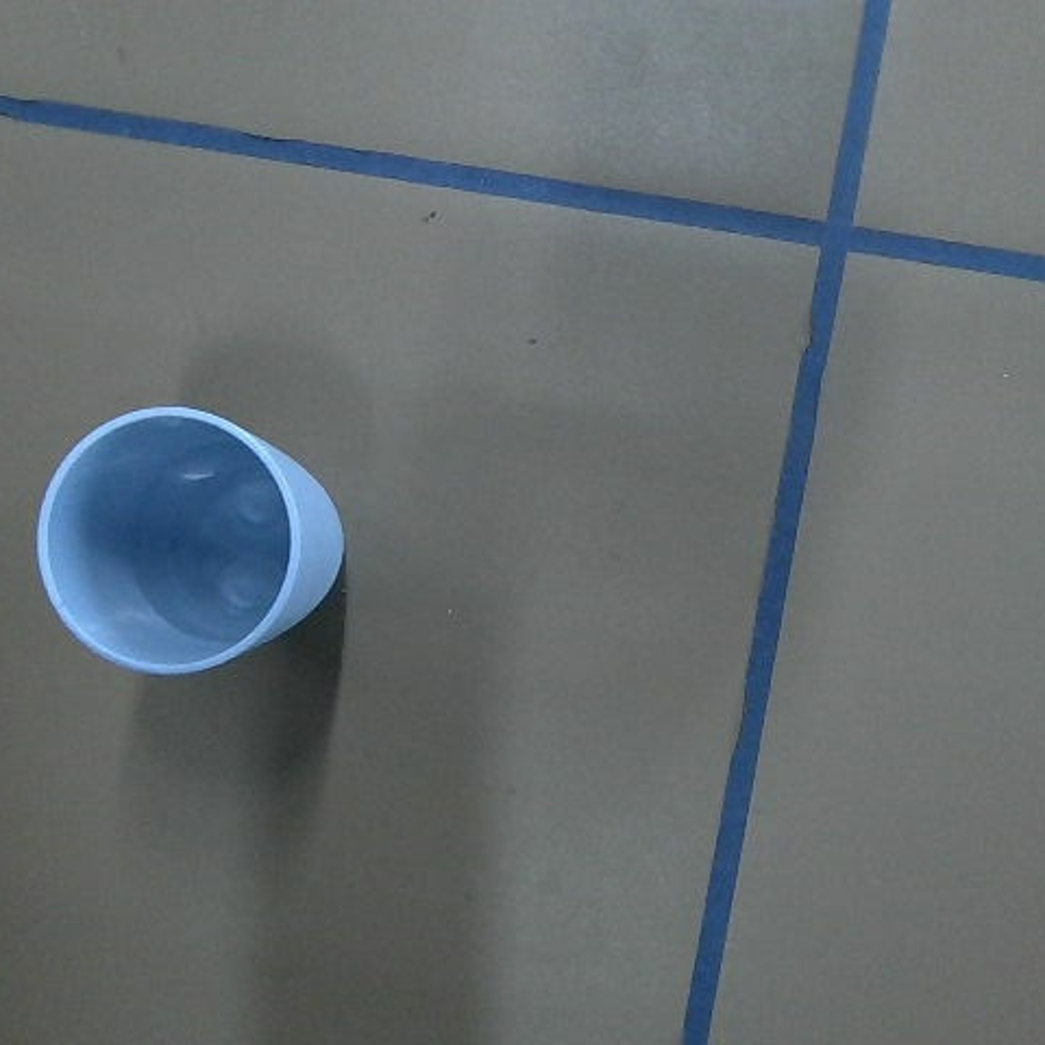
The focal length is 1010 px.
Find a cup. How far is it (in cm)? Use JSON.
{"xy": [173, 547], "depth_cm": 37.0}
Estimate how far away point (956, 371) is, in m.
0.388
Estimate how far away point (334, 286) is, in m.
0.401
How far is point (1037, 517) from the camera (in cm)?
38.5
